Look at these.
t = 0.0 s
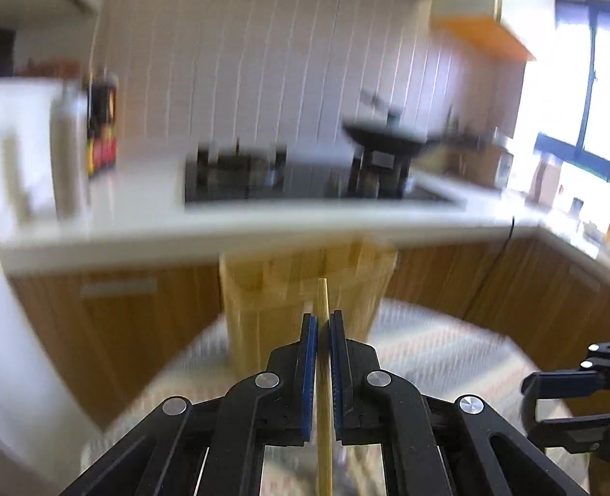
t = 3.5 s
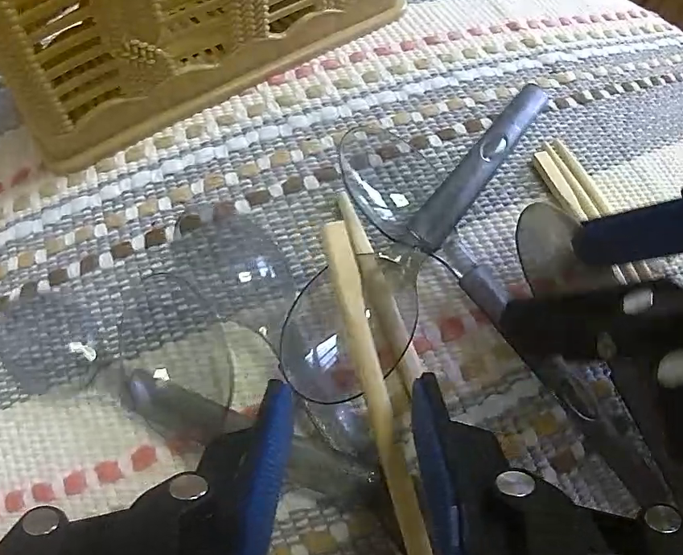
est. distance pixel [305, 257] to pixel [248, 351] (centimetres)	4
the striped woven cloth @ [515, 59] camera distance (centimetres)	21
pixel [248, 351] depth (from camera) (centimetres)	15
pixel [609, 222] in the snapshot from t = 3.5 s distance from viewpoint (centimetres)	14
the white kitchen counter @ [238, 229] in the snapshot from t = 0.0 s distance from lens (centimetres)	42
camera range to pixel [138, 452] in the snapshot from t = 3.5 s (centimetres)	13
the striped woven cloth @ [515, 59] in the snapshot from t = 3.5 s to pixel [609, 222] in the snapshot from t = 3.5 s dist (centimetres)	11
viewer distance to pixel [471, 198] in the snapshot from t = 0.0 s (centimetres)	86
